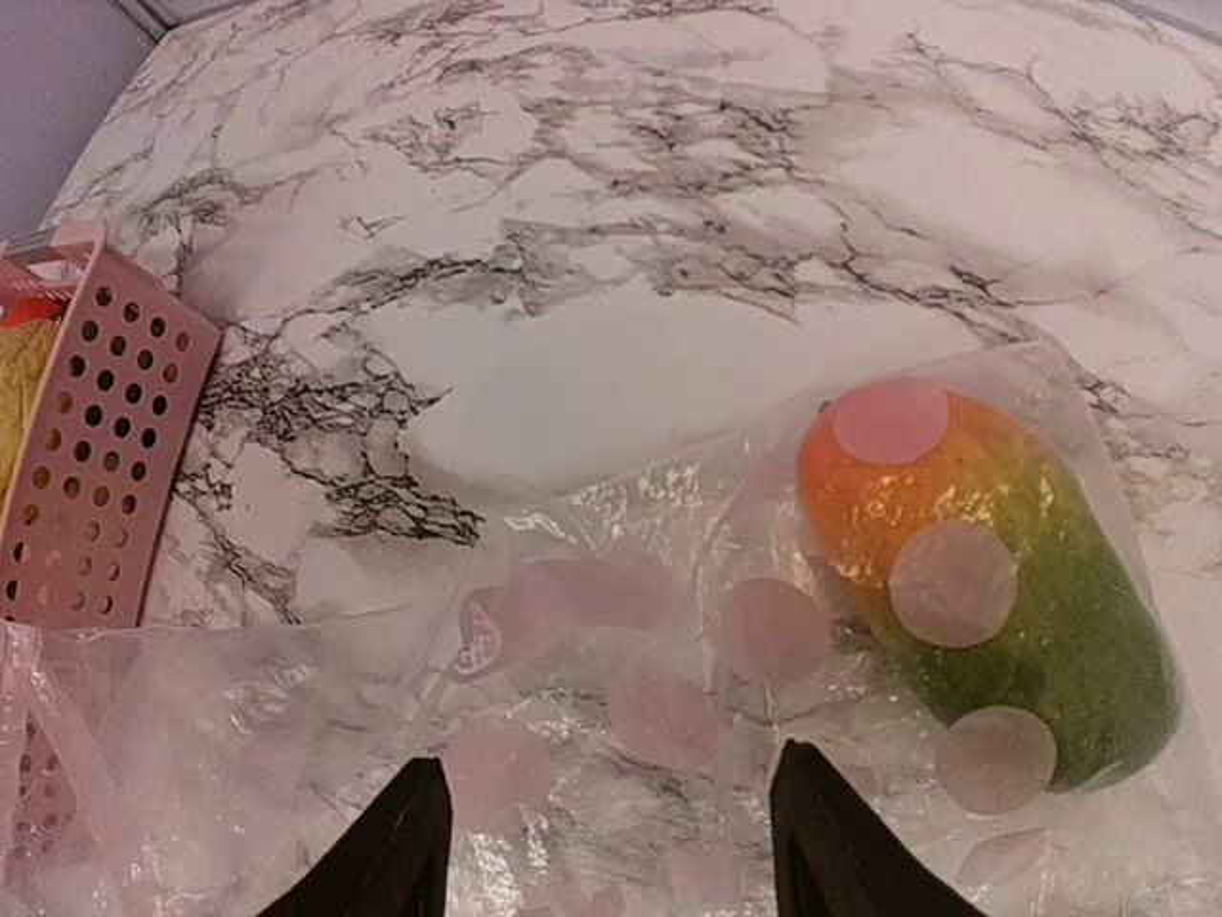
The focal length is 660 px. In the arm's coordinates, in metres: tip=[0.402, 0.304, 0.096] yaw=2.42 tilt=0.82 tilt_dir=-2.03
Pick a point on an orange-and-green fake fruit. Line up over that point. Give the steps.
Orange-and-green fake fruit: pixel (961, 533)
Going straight down, the gripper lands at: (688, 730)
Error right in the image ≈ 0.064 m
Error up in the image ≈ 0.041 m
Image right, in the arm's axes = (cos(yaw), sin(yaw)) = (cos(2.42), sin(2.42)) = (-0.751, 0.661)
Image up, in the arm's axes = (-sin(yaw), cos(yaw)) = (-0.661, -0.751)
Move = error right · image right + error up · image up = 0.064 · (-0.751, 0.661) + 0.041 · (-0.661, -0.751) = (-0.075, 0.012) m
Target = tip + move = (0.402, 0.304) + (-0.075, 0.012) = (0.327, 0.316) m
Distance to move = √((-0.075)² + 0.012²) = 0.076 m
Lined up before moving (within 0.02 m)? 0.076 ≥ 0.02, so no
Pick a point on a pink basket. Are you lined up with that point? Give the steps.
Pink basket: pixel (134, 352)
Going straight down, the gripper lands at: (688, 730)
Error right in the image ≈ -0.211 m
Error up in the image ≈ 0.129 m
Image right, in the arm's axes = (cos(yaw), sin(yaw)) = (cos(2.42), sin(2.42)) = (-0.751, 0.661)
Image up, in the arm's axes = (-sin(yaw), cos(yaw)) = (-0.661, -0.751)
Move = error right · image right + error up · image up = -0.211 · (-0.751, 0.661) + 0.129 · (-0.661, -0.751) = (0.073, -0.236) m
Target = tip + move = (0.402, 0.304) + (0.073, -0.236) = (0.475, 0.068) m
Distance to move = √(0.073² + (-0.236)²) = 0.247 m
Lined up (within 0.02 m)? 0.247 ≥ 0.02, so no
